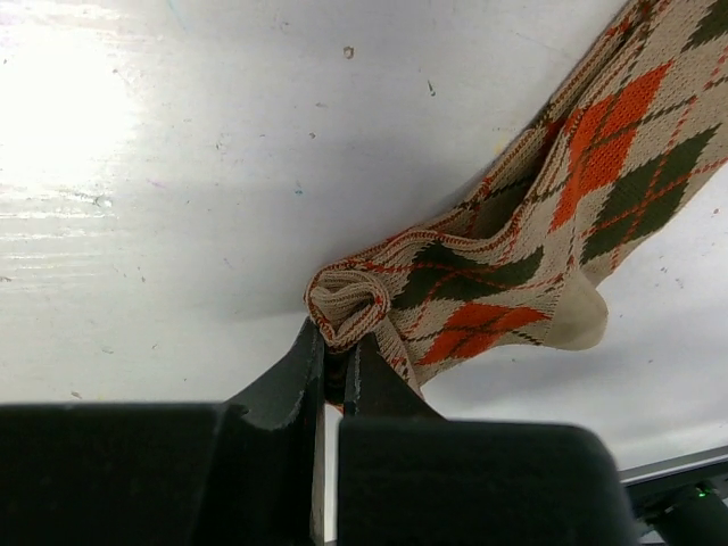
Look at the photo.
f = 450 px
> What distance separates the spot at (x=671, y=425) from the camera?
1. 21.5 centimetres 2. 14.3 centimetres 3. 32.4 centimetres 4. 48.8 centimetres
3.
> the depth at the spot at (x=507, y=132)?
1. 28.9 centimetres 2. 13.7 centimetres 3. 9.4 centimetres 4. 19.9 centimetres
2.
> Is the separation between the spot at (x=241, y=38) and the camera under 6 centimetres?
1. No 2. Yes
1.
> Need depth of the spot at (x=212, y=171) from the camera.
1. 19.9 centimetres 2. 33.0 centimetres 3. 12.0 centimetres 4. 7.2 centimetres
3.
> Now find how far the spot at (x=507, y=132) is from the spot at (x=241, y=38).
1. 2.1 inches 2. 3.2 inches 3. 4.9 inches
2.
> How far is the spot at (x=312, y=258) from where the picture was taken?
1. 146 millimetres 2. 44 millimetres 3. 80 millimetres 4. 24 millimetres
1.
